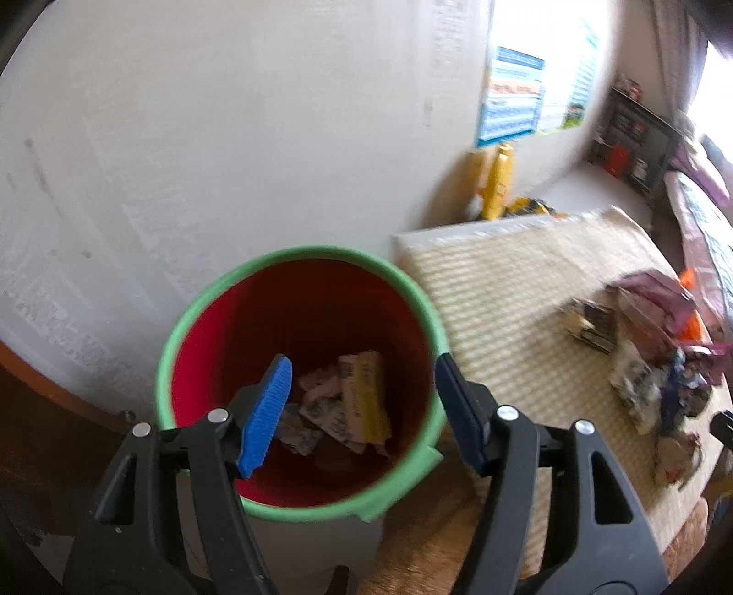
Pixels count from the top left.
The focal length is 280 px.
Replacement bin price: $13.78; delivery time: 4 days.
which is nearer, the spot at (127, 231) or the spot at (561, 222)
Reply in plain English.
That would be the spot at (127, 231).
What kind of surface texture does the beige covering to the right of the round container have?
A woven texture
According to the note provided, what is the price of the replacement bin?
$13.78
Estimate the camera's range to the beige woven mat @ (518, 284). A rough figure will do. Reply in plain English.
The camera is 28 centimetres from the beige woven mat @ (518, 284).
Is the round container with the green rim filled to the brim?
No, it is not.
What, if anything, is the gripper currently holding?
The gripper is not holding anything.
